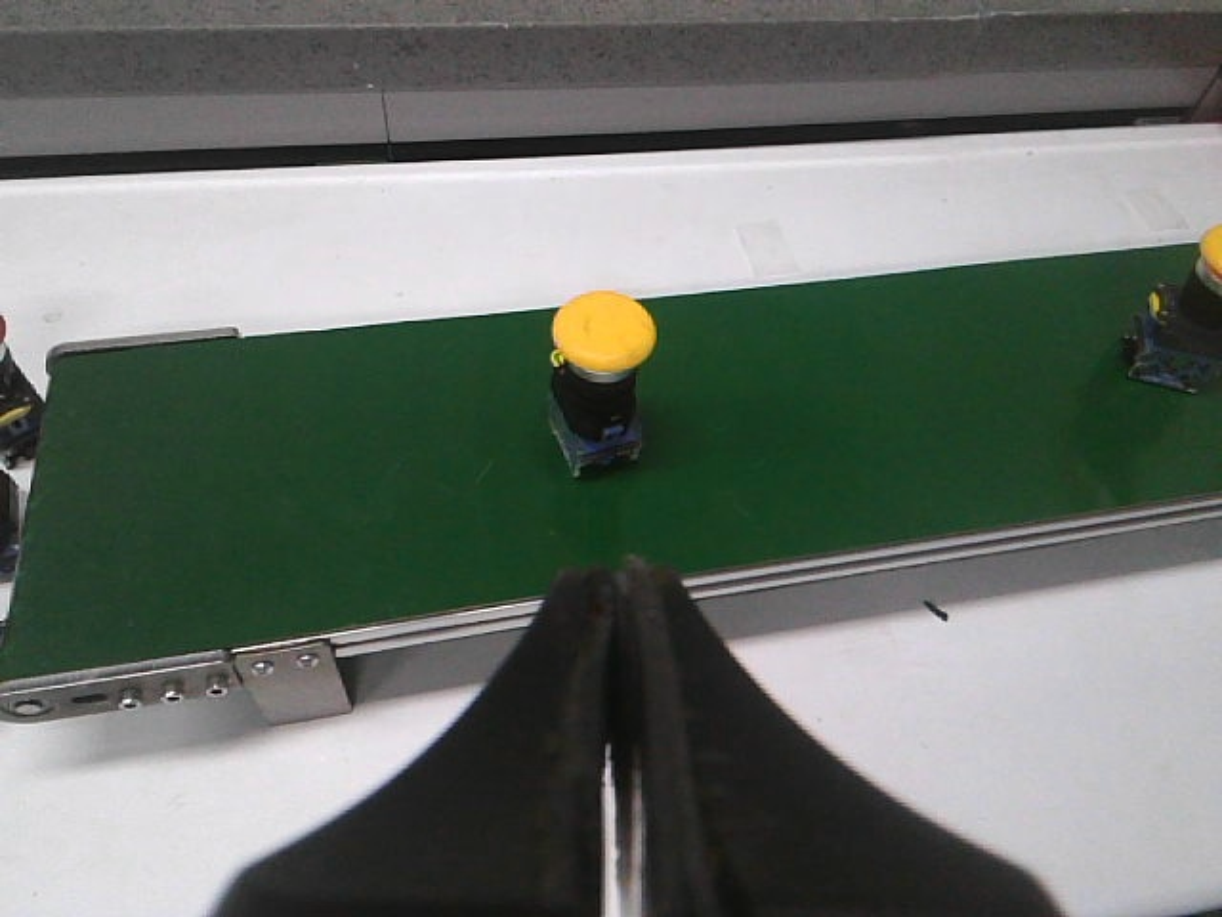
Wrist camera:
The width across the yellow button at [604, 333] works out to 3.7 centimeters.
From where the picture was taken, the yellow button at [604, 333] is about 33.2 centimeters away.
